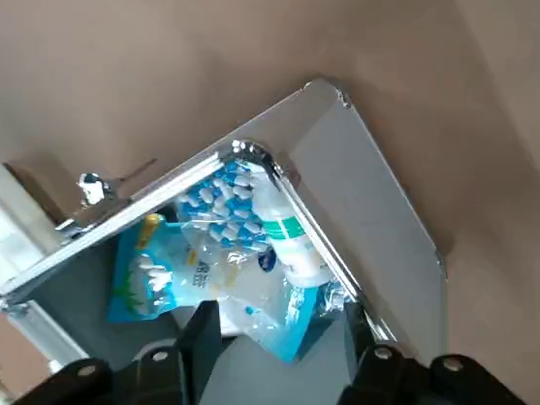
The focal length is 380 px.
By how much should the gripper move forward to bring its tips level with the disinfectant at (290, 239), in centimetres? Along where the gripper points, the separation between its tips and the disinfectant at (290, 239) is 7.4 centimeters.
